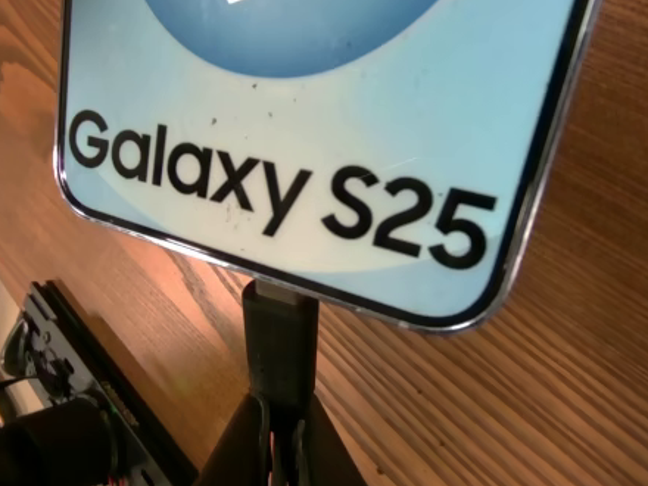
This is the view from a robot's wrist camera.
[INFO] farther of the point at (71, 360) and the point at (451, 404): The point at (71, 360).
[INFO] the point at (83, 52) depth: 69 mm.
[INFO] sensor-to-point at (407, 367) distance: 255 mm.
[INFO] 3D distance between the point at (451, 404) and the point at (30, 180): 406 mm.
